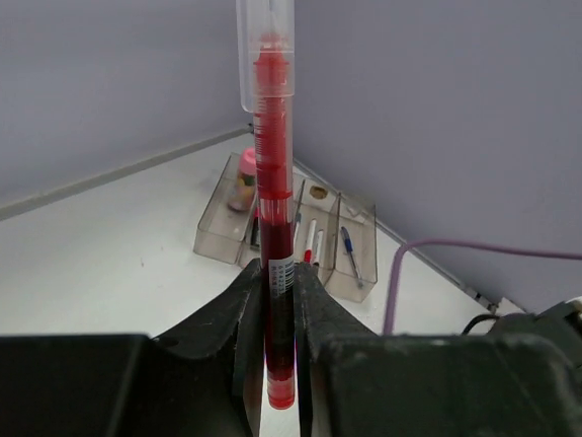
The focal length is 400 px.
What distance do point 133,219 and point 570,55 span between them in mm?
752

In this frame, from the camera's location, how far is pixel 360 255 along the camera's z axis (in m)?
0.788

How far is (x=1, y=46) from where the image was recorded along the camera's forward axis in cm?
51.5

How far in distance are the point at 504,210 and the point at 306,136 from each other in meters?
0.476

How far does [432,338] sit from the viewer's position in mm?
34

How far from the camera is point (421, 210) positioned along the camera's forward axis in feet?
2.831

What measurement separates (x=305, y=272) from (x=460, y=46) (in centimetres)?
71.3

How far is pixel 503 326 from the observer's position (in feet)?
0.866

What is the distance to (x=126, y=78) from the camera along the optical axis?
68.7cm

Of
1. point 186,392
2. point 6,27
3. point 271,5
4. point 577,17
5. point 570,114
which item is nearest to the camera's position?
point 186,392

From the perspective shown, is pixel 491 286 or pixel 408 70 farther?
pixel 491 286

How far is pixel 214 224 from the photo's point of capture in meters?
0.738

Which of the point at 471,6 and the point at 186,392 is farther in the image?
the point at 471,6

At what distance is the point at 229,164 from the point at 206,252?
199 millimetres

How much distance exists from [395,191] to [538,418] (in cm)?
88.7

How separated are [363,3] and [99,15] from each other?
47.6 centimetres

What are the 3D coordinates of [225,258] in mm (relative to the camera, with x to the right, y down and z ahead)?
(-112, 68, 679)

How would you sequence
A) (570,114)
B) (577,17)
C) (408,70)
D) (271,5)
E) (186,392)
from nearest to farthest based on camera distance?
(186,392) → (271,5) → (577,17) → (570,114) → (408,70)

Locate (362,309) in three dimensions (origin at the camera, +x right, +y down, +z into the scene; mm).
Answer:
(127, 160, 694)

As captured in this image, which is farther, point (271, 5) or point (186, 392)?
point (271, 5)

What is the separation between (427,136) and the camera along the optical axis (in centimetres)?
79.1

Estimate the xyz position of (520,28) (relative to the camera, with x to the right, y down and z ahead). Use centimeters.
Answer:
(36.8, -30.3, 62.7)

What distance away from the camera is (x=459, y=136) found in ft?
2.471
